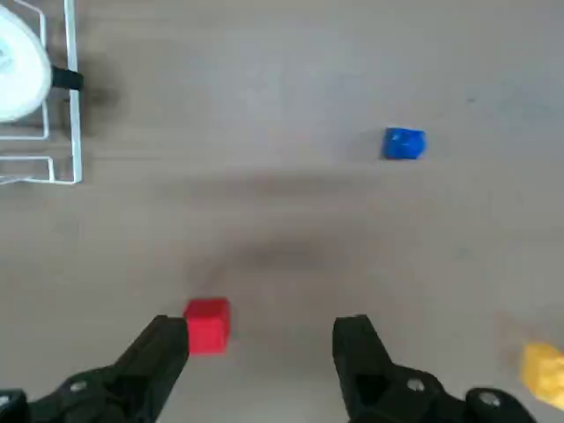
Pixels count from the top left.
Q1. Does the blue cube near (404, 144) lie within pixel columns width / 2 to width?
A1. yes

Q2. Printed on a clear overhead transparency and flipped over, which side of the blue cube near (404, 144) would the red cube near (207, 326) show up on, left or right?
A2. right

